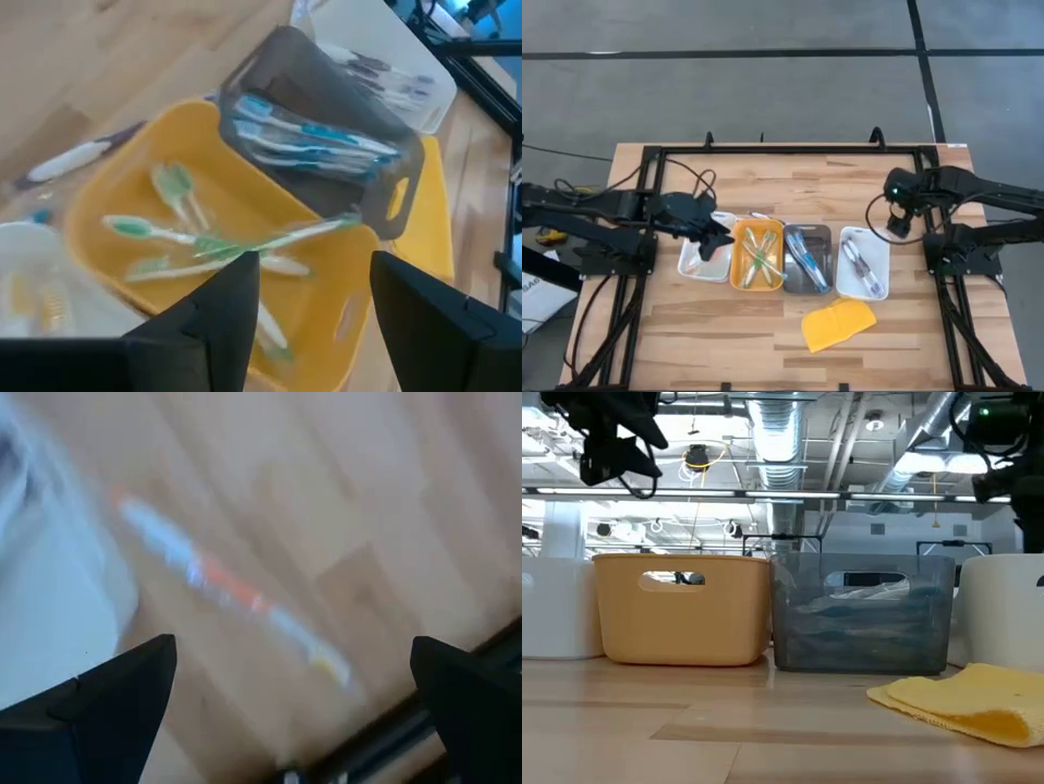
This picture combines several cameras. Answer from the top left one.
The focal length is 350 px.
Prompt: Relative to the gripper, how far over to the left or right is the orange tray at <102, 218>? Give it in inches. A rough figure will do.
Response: left by 5 in

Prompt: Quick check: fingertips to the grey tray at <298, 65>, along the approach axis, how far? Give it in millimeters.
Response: approx. 309 mm

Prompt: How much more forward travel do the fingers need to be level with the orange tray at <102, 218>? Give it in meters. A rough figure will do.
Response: approx. 0.12 m

